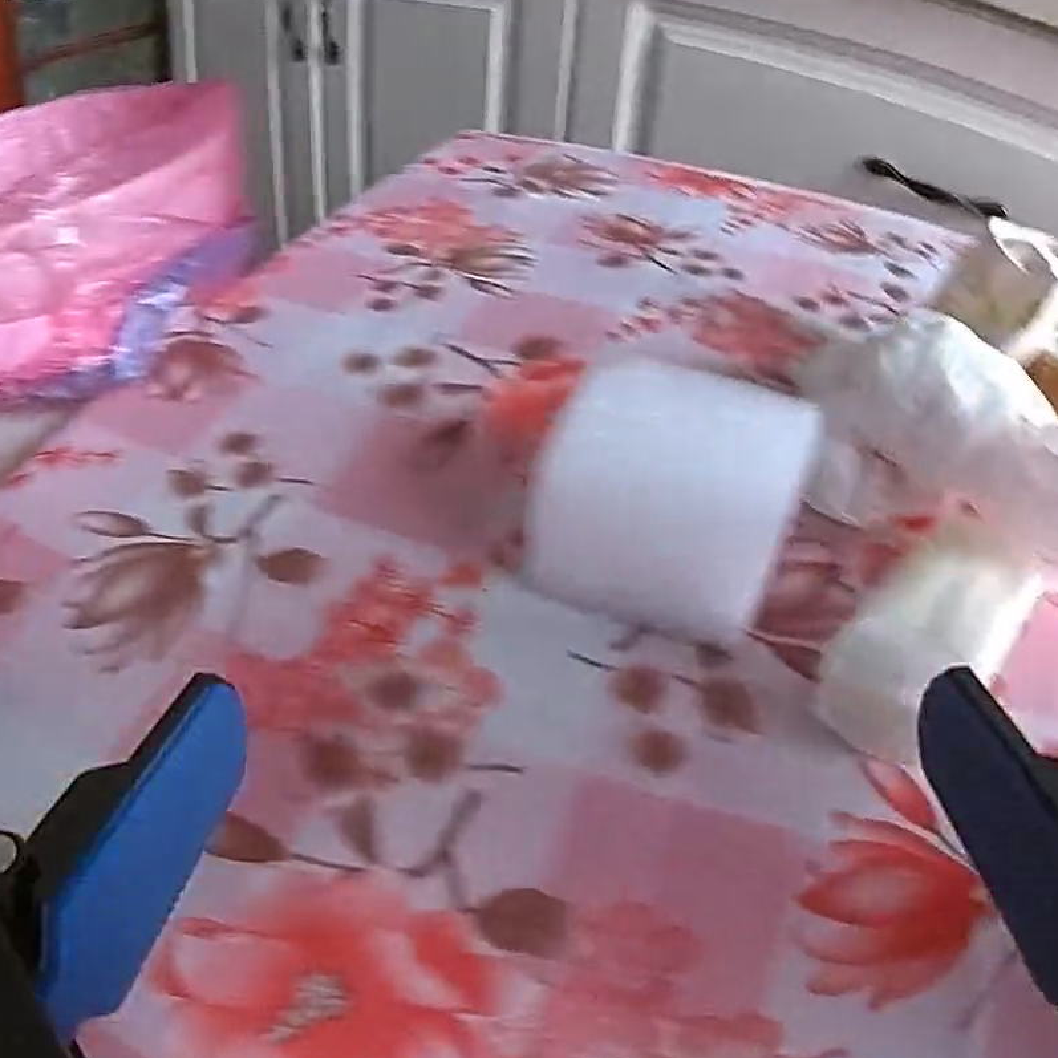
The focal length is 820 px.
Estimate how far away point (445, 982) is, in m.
0.148
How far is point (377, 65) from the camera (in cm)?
87.7
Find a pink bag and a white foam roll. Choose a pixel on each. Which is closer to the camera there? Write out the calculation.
Pink bag: pixel (23, 259), depth ≈ 25.4 cm
White foam roll: pixel (664, 498), depth ≈ 20.7 cm
Compare the depths: 20.7 < 25.4
Closer to the camera: white foam roll
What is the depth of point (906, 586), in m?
0.220
